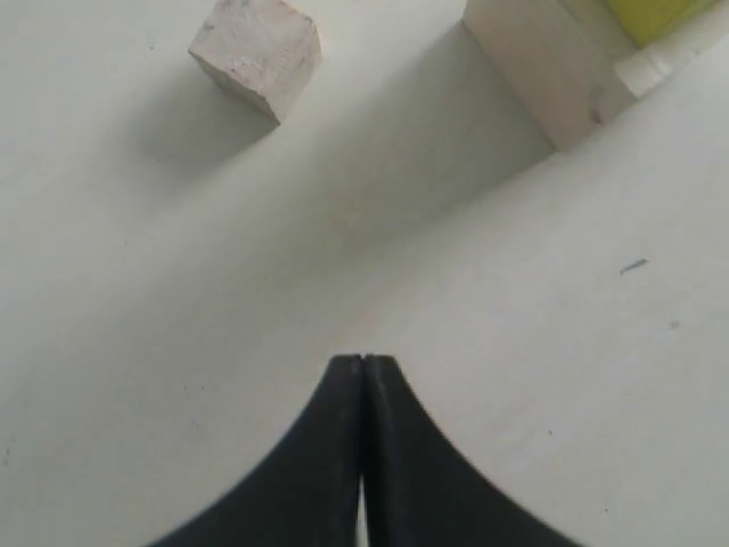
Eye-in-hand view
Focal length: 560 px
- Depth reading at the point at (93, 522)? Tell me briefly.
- The z-distance from the camera to the point at (93, 522) is 26.1 cm.
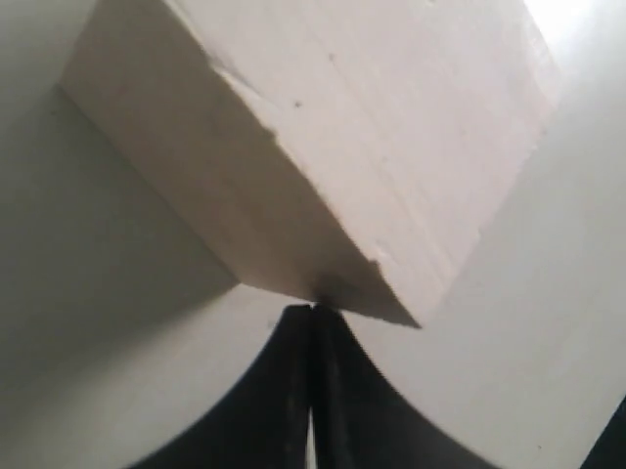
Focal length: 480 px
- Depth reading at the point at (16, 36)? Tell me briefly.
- The z-distance from the camera to the point at (16, 36) is 12.3 cm.
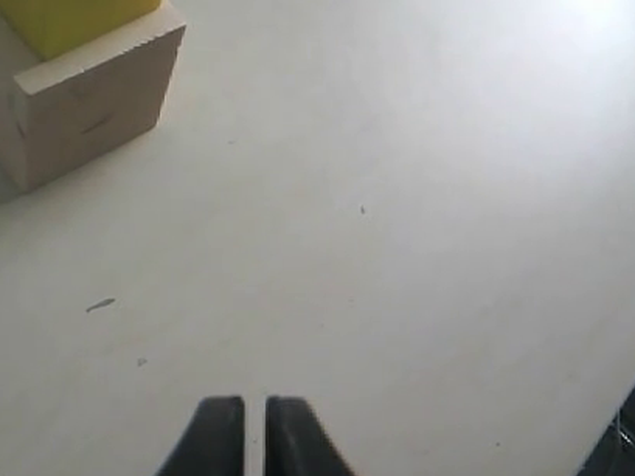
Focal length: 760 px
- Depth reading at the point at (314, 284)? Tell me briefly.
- The z-distance from the camera to the point at (314, 284) is 38.4 cm.
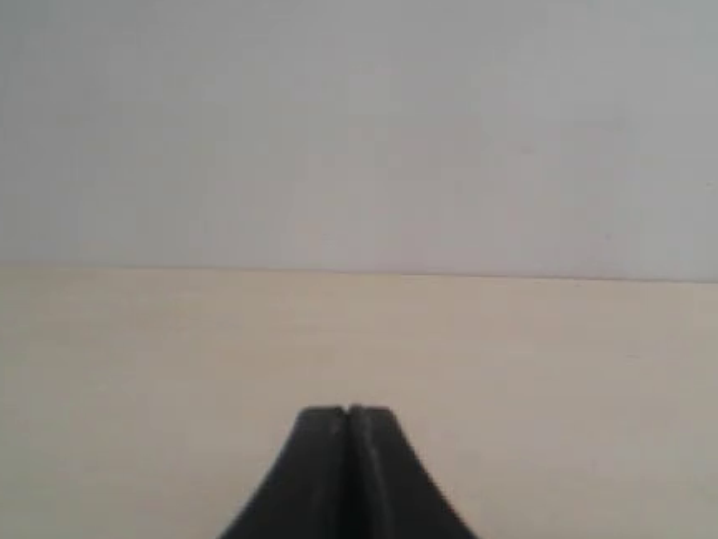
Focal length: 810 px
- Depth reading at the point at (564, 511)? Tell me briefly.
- The z-distance from the camera to the point at (564, 511) is 49.1 cm.
